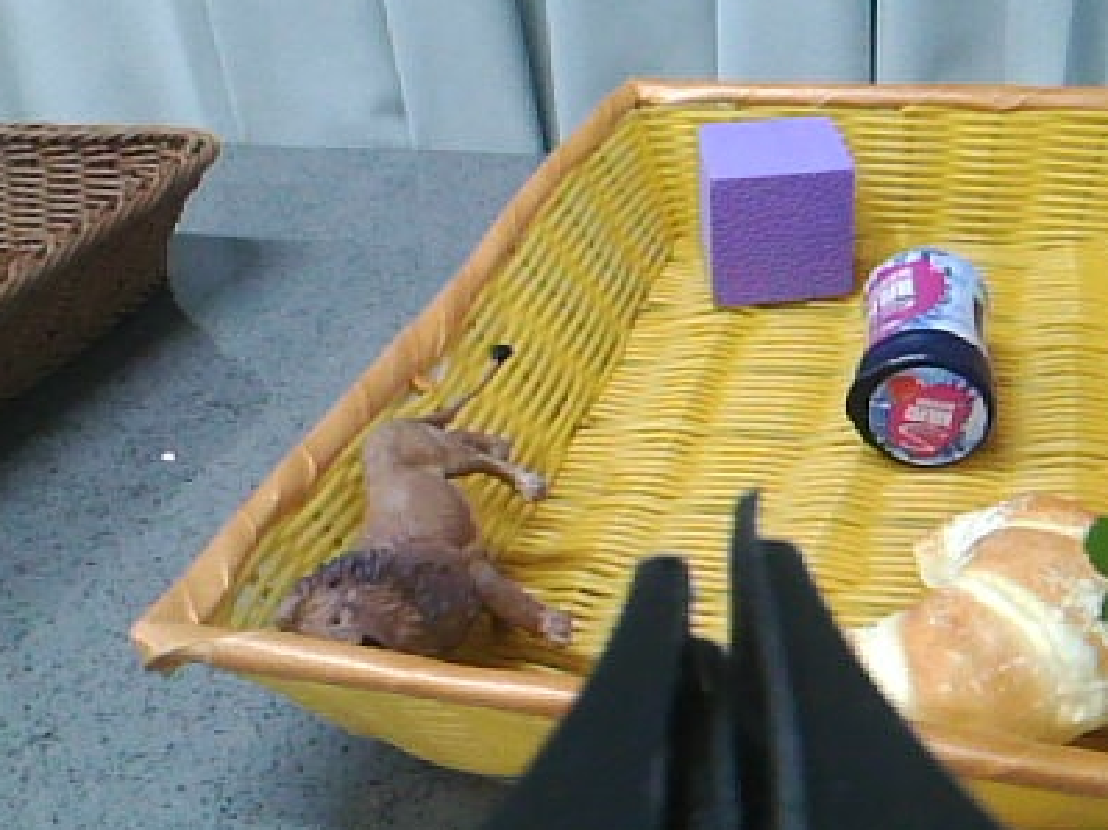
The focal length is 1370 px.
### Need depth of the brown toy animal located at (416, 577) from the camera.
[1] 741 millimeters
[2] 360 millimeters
[2] 360 millimeters

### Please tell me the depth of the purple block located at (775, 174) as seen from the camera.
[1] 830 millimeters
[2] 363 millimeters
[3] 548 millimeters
[3] 548 millimeters

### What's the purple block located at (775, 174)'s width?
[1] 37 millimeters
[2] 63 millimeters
[2] 63 millimeters

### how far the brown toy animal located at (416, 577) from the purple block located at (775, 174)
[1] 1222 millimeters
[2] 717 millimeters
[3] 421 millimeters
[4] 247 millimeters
[4] 247 millimeters

